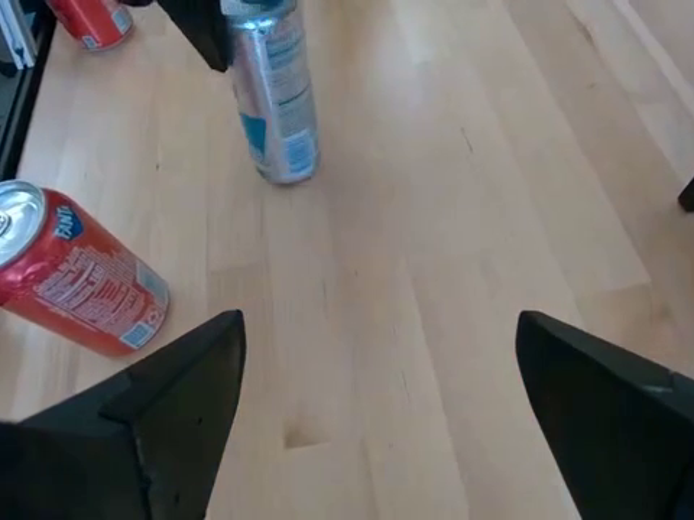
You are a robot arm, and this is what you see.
What's the depth of the point at (441,97) in this frame? Answer in a sentence.
=> The distance between the lens and the point at (441,97) is 0.385 meters.
The point at (687,396) vs the point at (415,155): is the first one nearer the camera? Write 1 for yes and 0 for no.
=> 1
How far into the scene is the point at (153,345), counting from the camera? Answer in a sentence.
=> Looking through the camera, the point at (153,345) is about 0.318 meters away.
How far are the point at (528,146) and the point at (441,241) from each other? Answer in a sentence.
=> Measured point to point, the point at (528,146) and the point at (441,241) are 0.102 meters apart.
What's the camera's distance to the point at (242,217)? Answer in a sentence.
=> The point at (242,217) sits 0.359 meters from the camera.
